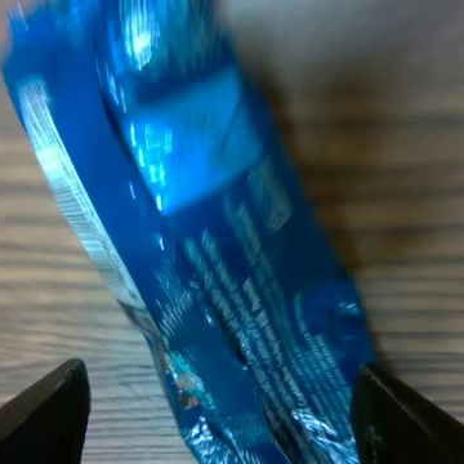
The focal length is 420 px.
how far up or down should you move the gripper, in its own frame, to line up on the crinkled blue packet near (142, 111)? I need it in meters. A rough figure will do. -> Go 0.06 meters up.
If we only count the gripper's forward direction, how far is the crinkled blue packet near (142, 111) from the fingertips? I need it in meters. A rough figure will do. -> Around 0.01 meters forward.
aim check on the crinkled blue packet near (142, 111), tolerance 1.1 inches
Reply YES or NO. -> NO
